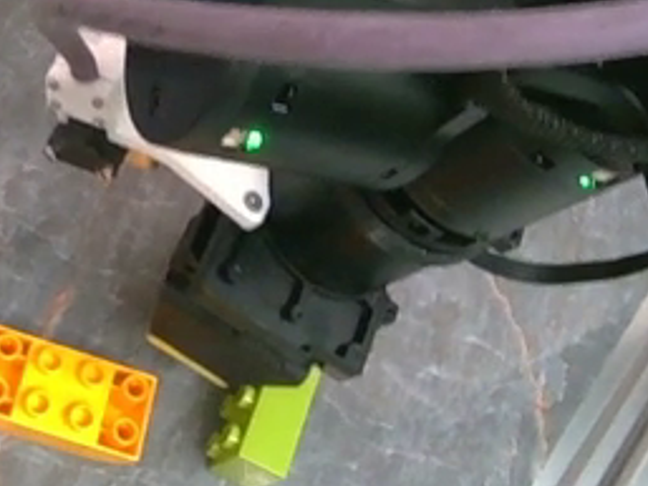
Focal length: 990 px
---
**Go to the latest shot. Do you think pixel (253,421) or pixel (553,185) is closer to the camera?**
pixel (553,185)

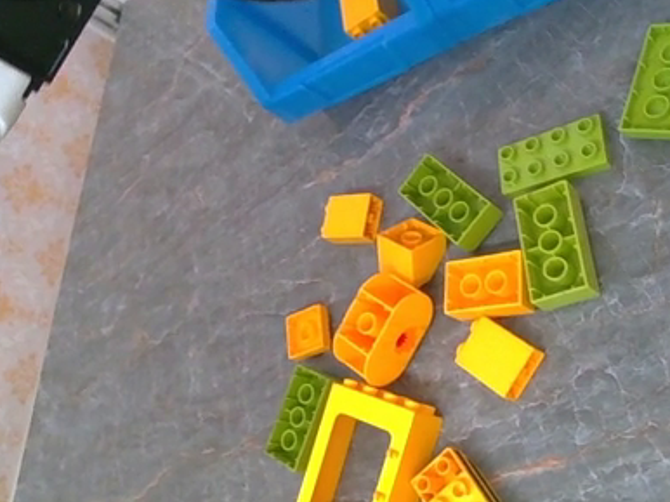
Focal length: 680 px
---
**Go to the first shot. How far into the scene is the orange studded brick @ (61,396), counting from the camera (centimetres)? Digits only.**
34.1

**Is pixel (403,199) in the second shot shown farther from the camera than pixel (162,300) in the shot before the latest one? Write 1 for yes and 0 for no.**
1

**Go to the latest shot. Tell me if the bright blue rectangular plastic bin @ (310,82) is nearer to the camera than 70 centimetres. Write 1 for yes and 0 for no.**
1

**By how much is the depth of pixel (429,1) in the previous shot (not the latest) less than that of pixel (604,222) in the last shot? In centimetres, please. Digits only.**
18.5

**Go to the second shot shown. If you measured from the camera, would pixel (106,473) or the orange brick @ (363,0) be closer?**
orange brick @ (363,0)

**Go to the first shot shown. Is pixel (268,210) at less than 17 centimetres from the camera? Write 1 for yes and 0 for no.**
0

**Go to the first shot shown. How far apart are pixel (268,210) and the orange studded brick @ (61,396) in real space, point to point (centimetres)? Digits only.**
10.7

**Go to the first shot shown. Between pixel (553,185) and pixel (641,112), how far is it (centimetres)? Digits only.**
3.4

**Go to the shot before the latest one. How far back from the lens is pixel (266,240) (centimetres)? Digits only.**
30.2

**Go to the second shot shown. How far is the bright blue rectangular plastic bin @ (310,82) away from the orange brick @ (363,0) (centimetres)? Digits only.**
7.7

